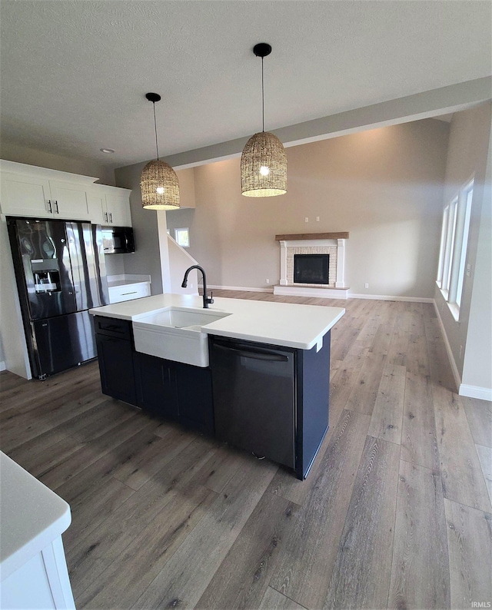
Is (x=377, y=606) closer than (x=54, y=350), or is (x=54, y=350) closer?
(x=377, y=606)

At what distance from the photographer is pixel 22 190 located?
318 centimetres

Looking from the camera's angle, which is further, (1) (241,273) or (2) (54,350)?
(1) (241,273)

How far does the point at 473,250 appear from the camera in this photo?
105 inches

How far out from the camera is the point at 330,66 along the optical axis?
85.6 inches

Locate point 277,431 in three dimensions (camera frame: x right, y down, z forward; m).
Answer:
(0.19, 0.77, 1.78)

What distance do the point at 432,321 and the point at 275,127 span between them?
13.4ft

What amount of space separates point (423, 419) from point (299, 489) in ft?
4.28

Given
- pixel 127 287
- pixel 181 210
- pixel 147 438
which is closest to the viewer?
pixel 147 438

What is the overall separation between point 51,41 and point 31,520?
2536 millimetres

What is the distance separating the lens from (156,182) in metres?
2.32

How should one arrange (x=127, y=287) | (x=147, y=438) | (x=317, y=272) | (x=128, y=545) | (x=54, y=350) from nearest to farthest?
(x=128, y=545), (x=147, y=438), (x=54, y=350), (x=127, y=287), (x=317, y=272)

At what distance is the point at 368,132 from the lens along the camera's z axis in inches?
256

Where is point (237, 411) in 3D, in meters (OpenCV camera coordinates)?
(-0.05, 0.69, 1.90)

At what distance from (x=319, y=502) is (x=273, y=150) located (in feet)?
6.86

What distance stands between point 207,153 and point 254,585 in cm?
410

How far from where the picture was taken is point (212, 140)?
362cm

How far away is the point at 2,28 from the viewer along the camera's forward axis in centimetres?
170

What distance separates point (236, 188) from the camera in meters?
8.20

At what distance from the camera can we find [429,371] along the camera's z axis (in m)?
3.23

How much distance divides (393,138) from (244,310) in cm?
625

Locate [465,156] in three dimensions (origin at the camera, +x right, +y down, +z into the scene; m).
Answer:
(2.61, -1.77, 3.50)

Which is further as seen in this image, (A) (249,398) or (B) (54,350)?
(B) (54,350)
